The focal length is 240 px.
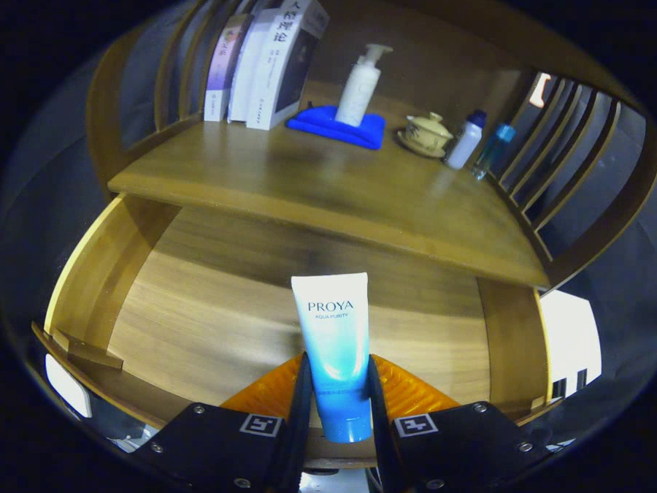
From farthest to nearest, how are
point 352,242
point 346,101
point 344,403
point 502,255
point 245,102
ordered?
point 346,101
point 245,102
point 502,255
point 352,242
point 344,403

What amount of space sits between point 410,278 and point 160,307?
1.031ft

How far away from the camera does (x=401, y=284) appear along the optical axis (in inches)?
11.79

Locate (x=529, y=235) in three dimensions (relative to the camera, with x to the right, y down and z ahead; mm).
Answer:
(292, -23, 257)

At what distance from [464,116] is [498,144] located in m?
0.106

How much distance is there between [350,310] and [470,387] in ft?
0.814

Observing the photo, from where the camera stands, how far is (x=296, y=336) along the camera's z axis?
22.4 cm

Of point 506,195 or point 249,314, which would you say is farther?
point 506,195

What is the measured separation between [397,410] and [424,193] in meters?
0.248

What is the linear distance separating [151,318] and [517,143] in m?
0.622

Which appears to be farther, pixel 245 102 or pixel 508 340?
pixel 245 102

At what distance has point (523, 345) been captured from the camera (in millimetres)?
193

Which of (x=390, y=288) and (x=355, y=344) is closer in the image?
(x=355, y=344)

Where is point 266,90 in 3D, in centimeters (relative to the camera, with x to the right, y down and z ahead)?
(-8.1, -22.7, 23.4)

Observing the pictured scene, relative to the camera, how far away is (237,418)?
0.194 ft

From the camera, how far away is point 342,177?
0.236 metres

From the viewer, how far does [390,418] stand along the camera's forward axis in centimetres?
6.6

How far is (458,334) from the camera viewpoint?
0.259m

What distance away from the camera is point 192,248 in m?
0.265

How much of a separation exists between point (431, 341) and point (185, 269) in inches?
12.16

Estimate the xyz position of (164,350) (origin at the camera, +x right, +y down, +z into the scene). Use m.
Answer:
(-0.167, 0.116, 0.175)

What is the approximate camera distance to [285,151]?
0.824 feet

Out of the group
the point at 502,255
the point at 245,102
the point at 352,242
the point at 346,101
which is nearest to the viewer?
the point at 352,242
